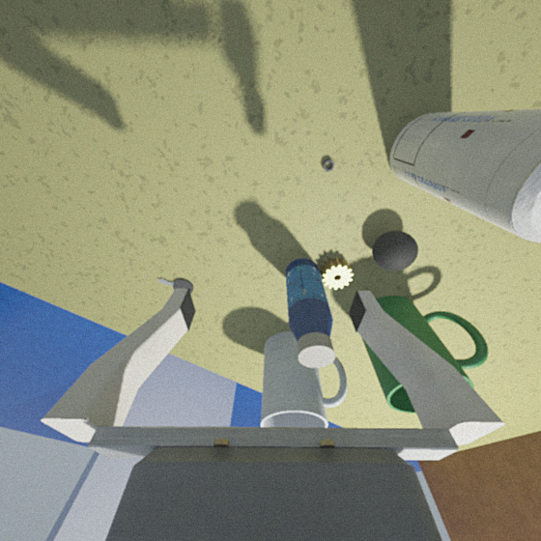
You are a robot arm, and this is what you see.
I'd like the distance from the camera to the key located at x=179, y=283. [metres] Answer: I'd estimate 0.287 metres.
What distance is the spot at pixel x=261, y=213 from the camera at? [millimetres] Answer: Approximately 234 millimetres.
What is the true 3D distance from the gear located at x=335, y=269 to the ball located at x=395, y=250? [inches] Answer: roughly 2.5 inches
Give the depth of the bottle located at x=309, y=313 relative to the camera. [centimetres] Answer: 19.3 centimetres, roughly.
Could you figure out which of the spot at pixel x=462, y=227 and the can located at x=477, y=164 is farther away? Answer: The more distant is the spot at pixel x=462, y=227.
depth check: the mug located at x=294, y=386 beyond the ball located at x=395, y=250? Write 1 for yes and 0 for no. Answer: 1
